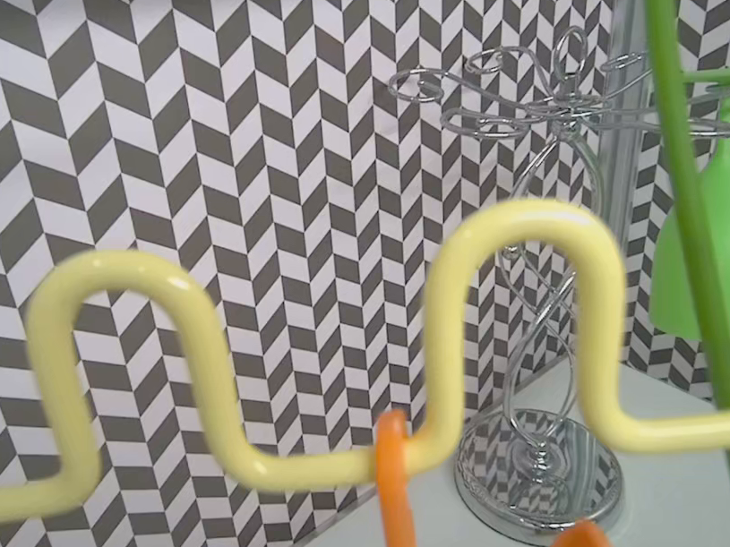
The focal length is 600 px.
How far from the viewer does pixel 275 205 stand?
41.1cm

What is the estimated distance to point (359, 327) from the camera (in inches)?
19.72

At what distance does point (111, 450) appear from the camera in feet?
1.247

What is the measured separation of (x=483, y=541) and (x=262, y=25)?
40.1 centimetres

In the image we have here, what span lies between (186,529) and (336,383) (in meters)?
0.155

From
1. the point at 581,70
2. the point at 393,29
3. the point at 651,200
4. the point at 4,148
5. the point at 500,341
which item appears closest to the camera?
the point at 4,148

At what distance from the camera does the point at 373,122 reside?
44.8cm

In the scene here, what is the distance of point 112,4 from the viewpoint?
0.300 meters

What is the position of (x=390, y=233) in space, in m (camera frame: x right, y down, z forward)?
(0.019, -0.031, 0.494)

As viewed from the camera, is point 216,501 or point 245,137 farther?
point 216,501

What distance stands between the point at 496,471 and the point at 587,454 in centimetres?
7.8

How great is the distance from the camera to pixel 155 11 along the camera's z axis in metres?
0.316

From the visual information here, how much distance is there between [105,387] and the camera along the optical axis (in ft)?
1.195

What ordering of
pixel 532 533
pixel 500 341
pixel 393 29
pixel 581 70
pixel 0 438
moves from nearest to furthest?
1. pixel 0 438
2. pixel 393 29
3. pixel 532 533
4. pixel 581 70
5. pixel 500 341

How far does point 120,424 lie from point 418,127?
302 mm

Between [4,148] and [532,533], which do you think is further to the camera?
[532,533]

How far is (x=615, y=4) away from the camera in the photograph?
604mm

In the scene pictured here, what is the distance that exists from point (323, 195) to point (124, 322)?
0.536 ft

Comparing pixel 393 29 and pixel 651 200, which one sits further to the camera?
pixel 651 200

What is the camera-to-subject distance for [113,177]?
12.99 inches

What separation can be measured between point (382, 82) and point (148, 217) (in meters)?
0.197

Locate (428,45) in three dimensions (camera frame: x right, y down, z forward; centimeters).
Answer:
(4.7, -16.3, 46.0)

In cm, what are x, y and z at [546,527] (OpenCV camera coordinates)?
(13.7, 18.4, 49.3)
